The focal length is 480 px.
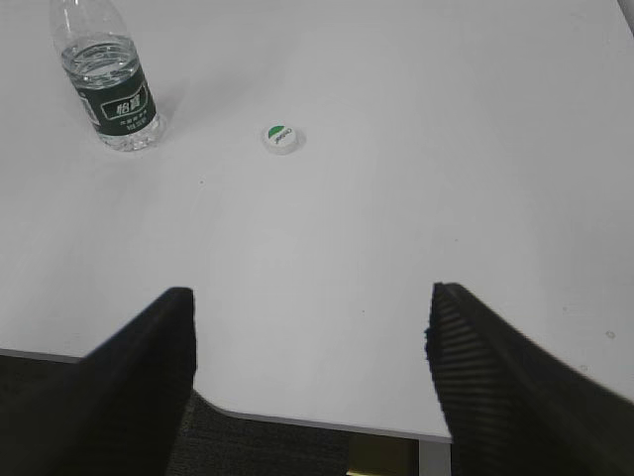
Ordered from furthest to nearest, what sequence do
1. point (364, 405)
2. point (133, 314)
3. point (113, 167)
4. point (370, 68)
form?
point (370, 68)
point (113, 167)
point (133, 314)
point (364, 405)

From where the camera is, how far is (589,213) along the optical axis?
42.3 cm

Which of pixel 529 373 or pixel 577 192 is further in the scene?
pixel 577 192

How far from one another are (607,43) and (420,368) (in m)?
0.461

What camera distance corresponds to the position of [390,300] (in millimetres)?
372

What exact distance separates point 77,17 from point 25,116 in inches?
6.68

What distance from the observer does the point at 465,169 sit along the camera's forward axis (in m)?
0.451

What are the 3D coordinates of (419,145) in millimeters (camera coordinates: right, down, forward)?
(96, -72, 467)

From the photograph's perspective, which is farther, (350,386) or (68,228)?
(68,228)

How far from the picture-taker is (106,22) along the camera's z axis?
37.1 cm

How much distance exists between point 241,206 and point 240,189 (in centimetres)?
1.9

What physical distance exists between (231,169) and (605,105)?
38.5 cm

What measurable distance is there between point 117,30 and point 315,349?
287 millimetres

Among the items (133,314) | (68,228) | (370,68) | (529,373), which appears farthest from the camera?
(370,68)

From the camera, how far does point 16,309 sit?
1.192 feet

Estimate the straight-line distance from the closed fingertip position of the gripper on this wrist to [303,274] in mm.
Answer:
263

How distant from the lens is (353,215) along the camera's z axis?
0.417 meters

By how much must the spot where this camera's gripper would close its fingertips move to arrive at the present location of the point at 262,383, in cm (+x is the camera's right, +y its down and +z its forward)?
(-3.8, 8.7, 21.4)

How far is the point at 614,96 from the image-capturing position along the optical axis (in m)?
0.511

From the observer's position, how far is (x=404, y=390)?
33.4 centimetres

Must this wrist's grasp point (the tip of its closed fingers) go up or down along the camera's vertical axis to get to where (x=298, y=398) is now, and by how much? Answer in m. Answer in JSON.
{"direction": "down", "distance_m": 0.095}

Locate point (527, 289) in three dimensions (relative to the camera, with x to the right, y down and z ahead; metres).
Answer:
(0.162, 0.054, 0.380)

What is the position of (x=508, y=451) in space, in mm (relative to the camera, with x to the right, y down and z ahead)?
(30, 37, 79)

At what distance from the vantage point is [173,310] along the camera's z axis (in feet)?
0.338

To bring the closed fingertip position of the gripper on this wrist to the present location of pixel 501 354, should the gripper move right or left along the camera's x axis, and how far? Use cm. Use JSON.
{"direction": "right", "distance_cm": 3.3}

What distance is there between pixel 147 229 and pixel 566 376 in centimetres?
37.5

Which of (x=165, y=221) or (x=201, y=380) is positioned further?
(x=165, y=221)
